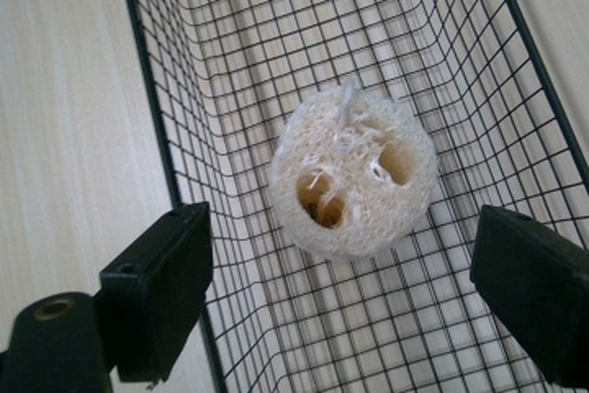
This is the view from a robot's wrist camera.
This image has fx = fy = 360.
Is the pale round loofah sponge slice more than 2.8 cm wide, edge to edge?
Yes

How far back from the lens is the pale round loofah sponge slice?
12.9 cm

